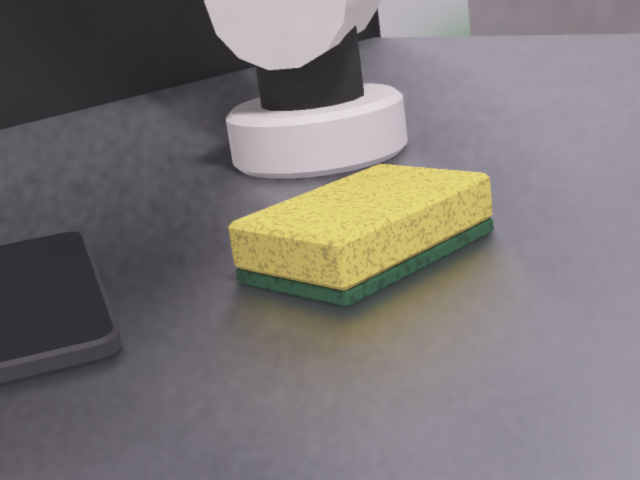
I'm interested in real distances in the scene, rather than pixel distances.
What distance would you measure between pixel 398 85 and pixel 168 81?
0.270 metres

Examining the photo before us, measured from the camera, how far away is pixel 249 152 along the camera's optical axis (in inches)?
22.55

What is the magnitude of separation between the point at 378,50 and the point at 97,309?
0.731m

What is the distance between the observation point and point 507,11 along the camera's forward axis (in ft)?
16.147

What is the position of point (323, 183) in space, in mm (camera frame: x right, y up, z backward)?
(2, 31, -547)

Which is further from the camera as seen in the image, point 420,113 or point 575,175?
point 420,113

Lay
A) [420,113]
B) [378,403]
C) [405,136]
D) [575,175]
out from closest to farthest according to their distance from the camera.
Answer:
[378,403], [575,175], [405,136], [420,113]

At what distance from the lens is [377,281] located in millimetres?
376

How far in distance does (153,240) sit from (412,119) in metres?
0.259

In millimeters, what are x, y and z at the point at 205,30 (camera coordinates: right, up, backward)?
(-115, 211, -1008)

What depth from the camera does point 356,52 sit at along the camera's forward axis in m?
0.581

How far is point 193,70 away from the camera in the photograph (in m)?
1.005

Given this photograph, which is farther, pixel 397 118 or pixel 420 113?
pixel 420 113

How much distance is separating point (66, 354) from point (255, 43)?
261 mm

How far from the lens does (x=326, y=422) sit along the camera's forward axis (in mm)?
285

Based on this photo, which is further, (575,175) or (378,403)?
(575,175)

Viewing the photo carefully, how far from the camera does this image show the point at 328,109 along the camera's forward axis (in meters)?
0.563

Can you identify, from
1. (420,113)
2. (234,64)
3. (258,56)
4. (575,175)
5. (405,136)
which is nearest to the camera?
(575,175)

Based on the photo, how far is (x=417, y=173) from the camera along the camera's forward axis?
1.431 ft

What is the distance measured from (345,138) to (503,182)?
99 mm

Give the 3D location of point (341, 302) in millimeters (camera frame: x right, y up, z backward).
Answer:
(8, -23, -367)

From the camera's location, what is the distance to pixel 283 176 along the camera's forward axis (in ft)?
1.859

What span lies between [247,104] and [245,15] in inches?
3.05
